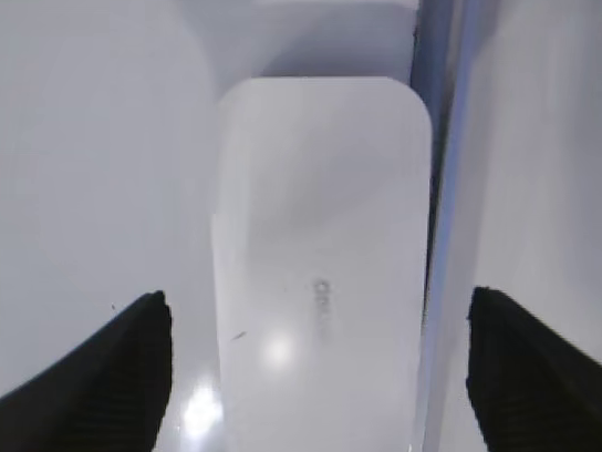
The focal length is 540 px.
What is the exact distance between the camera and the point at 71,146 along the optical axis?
181 mm

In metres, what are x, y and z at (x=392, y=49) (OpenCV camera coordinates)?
(0.030, -0.057, 0.174)

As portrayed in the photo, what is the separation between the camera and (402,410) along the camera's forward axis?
18.5 centimetres

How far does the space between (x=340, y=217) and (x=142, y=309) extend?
0.234 feet

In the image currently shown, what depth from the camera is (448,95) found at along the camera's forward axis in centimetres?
17.7

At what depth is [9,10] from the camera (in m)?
0.17

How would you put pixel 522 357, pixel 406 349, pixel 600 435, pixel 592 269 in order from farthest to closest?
pixel 592 269 > pixel 406 349 > pixel 522 357 > pixel 600 435

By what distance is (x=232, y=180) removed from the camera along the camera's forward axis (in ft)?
0.52

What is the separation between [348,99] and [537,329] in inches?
3.32

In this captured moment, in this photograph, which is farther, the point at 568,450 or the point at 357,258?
the point at 357,258

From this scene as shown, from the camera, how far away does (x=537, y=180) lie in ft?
0.64

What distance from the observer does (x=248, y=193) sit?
160 mm

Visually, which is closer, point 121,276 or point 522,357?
point 522,357

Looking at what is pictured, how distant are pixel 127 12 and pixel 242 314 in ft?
0.32

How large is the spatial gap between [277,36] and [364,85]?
3.7cm

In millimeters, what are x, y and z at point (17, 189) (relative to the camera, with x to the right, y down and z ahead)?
(-94, -12, 185)

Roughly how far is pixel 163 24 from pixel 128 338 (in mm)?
110

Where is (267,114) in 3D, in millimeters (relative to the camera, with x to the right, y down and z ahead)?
(-10, -32, 154)

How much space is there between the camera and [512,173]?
0.639 feet

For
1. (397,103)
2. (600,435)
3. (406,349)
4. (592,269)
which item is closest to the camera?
(600,435)

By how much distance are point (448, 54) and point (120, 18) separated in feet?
0.34

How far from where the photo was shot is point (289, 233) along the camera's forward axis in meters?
0.16

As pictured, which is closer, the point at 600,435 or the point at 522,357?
the point at 600,435
